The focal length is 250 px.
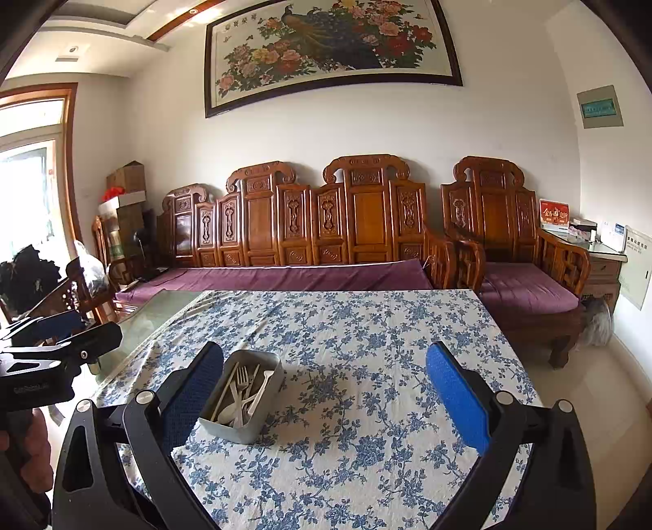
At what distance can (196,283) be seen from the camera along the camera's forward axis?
1422 mm

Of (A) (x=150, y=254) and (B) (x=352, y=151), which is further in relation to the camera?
(A) (x=150, y=254)

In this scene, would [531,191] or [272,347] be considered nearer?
[272,347]

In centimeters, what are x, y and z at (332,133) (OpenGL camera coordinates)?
(4.9, 88.9, -139.8)

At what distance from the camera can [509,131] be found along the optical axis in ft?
3.608

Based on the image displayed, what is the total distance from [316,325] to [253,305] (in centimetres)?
27.2

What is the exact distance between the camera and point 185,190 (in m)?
1.681

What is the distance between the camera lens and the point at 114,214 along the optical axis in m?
1.465

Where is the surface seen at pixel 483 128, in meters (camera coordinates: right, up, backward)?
(1.011, 0.933, -1.156)

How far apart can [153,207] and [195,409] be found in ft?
7.917

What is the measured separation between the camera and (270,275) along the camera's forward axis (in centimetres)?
141.6

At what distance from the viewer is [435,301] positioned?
75.9 cm

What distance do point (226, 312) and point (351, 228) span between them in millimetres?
913

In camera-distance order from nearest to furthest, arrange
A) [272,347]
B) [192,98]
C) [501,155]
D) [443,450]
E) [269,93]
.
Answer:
[443,450] → [272,347] → [501,155] → [269,93] → [192,98]

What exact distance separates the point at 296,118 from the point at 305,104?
4.35 inches

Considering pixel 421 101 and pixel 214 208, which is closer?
pixel 421 101

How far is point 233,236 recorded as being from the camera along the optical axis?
1658 mm

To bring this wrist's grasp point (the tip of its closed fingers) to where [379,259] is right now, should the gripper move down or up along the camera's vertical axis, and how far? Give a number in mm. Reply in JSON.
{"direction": "up", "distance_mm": 128}

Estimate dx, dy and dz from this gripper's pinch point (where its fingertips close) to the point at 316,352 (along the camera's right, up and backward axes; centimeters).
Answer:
(-2.0, -15.2, -46.2)

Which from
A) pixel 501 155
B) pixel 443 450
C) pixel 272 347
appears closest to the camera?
pixel 443 450

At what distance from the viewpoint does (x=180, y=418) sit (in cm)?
7.0

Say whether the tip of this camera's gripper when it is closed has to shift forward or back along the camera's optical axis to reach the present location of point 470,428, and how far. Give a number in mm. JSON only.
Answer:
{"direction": "back", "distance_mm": 63}

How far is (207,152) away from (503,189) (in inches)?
81.88

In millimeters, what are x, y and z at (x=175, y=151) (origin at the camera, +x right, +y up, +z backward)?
(-1237, 1025, -1632)

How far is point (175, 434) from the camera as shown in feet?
0.210

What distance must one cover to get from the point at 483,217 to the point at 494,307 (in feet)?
2.303

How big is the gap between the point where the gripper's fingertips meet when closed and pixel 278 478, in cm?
32.8
